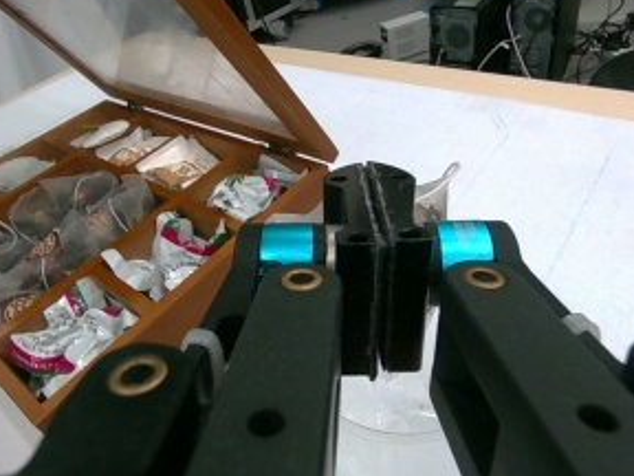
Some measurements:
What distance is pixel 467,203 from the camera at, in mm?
315

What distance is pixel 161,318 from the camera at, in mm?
225

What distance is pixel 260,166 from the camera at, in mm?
310

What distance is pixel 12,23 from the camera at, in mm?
1614

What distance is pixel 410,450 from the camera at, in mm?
206

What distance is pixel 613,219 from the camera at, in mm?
280

